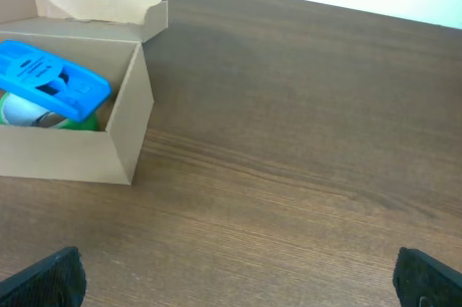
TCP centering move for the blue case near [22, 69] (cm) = left: 22.9 / up: 0.3
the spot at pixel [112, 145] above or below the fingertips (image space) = above
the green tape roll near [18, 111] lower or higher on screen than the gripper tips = higher
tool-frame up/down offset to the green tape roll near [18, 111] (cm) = down: 4.4
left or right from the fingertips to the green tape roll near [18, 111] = left
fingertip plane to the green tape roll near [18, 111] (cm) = 26.5
